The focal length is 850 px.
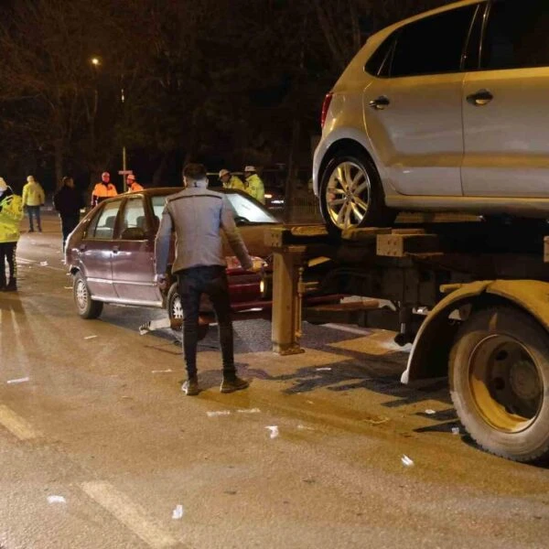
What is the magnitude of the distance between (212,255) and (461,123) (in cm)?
235

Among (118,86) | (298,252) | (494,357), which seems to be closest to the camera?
(494,357)

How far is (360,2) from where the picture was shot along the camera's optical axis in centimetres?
2036

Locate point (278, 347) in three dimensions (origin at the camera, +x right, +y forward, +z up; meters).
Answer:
(0.03, 6.61, -0.57)

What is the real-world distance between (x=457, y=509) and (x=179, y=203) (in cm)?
353

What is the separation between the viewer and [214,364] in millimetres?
8203

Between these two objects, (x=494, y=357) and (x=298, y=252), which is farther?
(x=298, y=252)

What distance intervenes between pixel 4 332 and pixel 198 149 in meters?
26.1

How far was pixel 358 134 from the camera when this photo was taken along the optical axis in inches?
252

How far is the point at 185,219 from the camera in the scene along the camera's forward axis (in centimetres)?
690

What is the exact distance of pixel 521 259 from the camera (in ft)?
18.1

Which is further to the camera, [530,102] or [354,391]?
[354,391]

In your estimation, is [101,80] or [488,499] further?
[101,80]

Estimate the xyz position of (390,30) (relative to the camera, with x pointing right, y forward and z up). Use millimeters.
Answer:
(881, 6441, 1857)

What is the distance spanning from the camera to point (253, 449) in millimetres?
5547

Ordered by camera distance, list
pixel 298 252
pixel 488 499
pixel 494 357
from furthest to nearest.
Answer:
pixel 298 252 → pixel 494 357 → pixel 488 499

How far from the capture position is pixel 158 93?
35156mm

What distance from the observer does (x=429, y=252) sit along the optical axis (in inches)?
229

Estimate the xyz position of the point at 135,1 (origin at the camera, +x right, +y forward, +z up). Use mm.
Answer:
(-5869, 35812, 11564)

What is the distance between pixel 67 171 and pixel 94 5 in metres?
14.2

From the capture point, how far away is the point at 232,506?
457cm

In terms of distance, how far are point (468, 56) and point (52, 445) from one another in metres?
3.82

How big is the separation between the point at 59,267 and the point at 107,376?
32.4 ft
